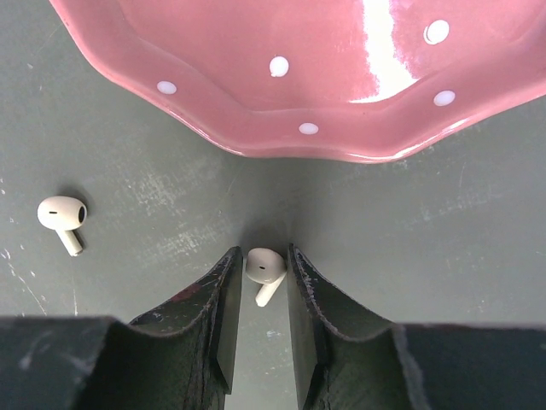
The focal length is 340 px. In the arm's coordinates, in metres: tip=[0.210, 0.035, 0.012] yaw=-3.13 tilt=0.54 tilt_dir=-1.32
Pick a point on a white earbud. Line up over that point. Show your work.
White earbud: pixel (61, 213)
Going straight down, the gripper lands at: (264, 253)
Error right in the picture ~ -0.087 m
Error up in the picture ~ 0.018 m
Picture right, in the arm's axes = (cos(yaw), sin(yaw)) = (cos(-3.13), sin(-3.13)) = (-1.000, -0.012)
Picture up, in the arm's axes = (-sin(yaw), cos(yaw)) = (0.012, -1.000)
Move = error right * picture right + error up * picture up = -0.087 * (-1.000, -0.012) + 0.018 * (0.012, -1.000) = (0.087, -0.017) m
Goal = tip + move = (0.210, 0.035) + (0.087, -0.017) = (0.297, 0.018) m
Length of the move = sqrt(0.087**2 + (-0.017)**2) = 0.089 m
Already lined up (within 0.02 m)? 0.089 >= 0.02, so no
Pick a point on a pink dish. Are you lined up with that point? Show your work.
Pink dish: pixel (345, 80)
Going straight down, the gripper lands at: (264, 253)
Error right in the picture ~ 0.029 m
Error up in the picture ~ 0.072 m
Picture right, in the arm's axes = (cos(yaw), sin(yaw)) = (cos(-3.13), sin(-3.13)) = (-1.000, -0.012)
Picture up, in the arm's axes = (-sin(yaw), cos(yaw)) = (0.012, -1.000)
Move = error right * picture right + error up * picture up = 0.029 * (-1.000, -0.012) + 0.072 * (0.012, -1.000) = (-0.028, -0.072) m
Goal = tip + move = (0.210, 0.035) + (-0.028, -0.072) = (0.182, -0.037) m
Length of the move = sqrt((-0.028)**2 + (-0.072)**2) = 0.077 m
Lined up (within 0.02 m)? 0.077 >= 0.02, so no
